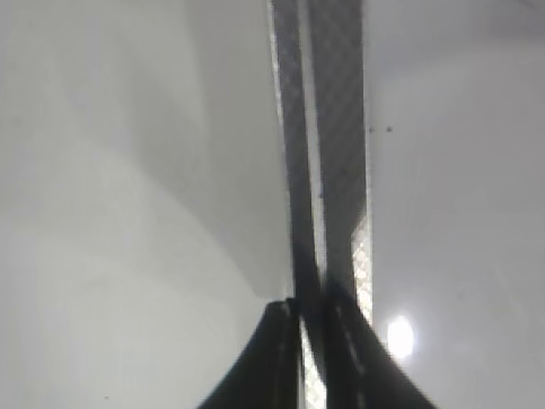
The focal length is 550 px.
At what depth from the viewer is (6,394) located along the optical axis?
0.145 metres

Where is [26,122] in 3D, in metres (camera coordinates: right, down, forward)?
(-0.049, -0.016, 0.114)

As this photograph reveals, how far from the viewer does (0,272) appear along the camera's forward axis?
12.9cm

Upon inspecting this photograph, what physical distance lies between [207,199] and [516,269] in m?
0.070

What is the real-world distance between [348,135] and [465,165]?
26mm

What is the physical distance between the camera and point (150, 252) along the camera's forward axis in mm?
125

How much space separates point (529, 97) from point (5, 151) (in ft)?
0.341

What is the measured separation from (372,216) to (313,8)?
4.1 centimetres

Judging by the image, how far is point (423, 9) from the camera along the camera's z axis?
0.096m

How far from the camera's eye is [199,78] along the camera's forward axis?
105mm

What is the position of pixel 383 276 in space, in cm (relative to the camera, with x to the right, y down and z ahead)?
(2.4, 1.5, 11.8)

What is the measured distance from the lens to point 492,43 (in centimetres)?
9.8

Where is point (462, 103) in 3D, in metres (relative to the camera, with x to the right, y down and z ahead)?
(0.036, -0.019, 0.104)

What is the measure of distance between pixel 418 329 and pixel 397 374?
0.141 feet

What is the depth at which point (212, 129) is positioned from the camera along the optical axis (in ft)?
0.359

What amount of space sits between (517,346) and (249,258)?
6.7cm

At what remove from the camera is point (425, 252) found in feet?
0.384

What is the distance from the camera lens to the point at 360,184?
0.350ft
